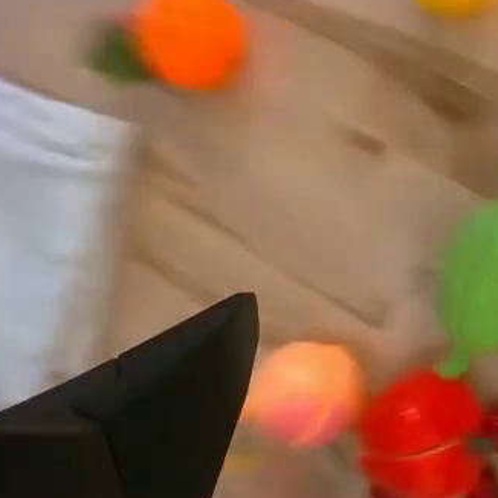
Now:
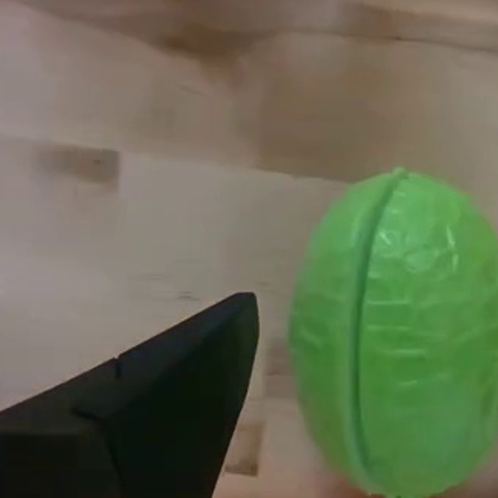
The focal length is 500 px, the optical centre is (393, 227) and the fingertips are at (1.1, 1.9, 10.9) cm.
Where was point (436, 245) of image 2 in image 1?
out of view
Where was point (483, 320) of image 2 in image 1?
out of view
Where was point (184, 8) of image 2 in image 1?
[443, 90]
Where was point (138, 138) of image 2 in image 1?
[399, 142]
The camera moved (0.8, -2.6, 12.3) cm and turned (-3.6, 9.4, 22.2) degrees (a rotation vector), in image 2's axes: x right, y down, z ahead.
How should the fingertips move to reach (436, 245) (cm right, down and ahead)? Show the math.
Same point in image 1: out of view, so can't triangulate
Estimated depth: about 9.7 cm
Right of the camera = (x - centre x) * depth / focal length = (436 - 393) * 9.7 / 500 = 0.8 cm
Down from the camera = (y - centre y) * depth / focal length = (245 - 227) * 9.7 / 500 = 0.3 cm
From the fingertips = (right, down, depth) - fingertips = (0.8, 0.3, 9.7) - (1.1, 1.9, 10.9) = (-0.3, -1.6, -1.2) cm
Between the fingers? no
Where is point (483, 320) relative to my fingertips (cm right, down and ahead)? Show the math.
Same point in image 1: out of view, so can't triangulate
Estimated depth: about 9.9 cm
Right of the camera = (x - centre x) * depth / focal length = (483 - 393) * 9.9 / 500 = 1.8 cm
Down from the camera = (y - centre y) * depth / focal length = (320 - 227) * 9.9 / 500 = 1.8 cm
From the fingertips = (right, down, depth) - fingertips = (1.8, 1.8, 9.9) - (1.1, 1.9, 10.9) = (0.7, -0.1, -1.0) cm
Between the fingers? yes
